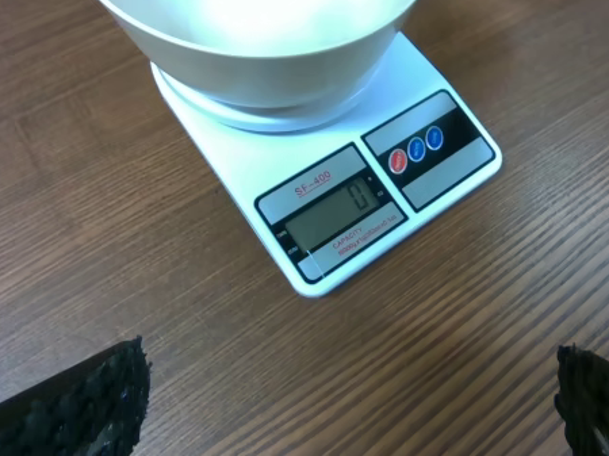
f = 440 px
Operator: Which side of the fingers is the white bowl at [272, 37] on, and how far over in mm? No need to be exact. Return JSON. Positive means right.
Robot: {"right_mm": -53}
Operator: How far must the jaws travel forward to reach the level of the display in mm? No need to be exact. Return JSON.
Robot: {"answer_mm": 143}
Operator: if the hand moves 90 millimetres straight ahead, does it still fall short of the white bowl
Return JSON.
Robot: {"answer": true}
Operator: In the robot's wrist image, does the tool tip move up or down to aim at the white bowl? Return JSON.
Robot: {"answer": "up"}
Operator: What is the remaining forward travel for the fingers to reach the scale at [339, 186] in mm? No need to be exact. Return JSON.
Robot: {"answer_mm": 157}
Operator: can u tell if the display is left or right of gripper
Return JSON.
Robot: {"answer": "left"}
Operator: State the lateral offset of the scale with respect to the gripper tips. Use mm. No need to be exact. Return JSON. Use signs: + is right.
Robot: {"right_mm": -13}
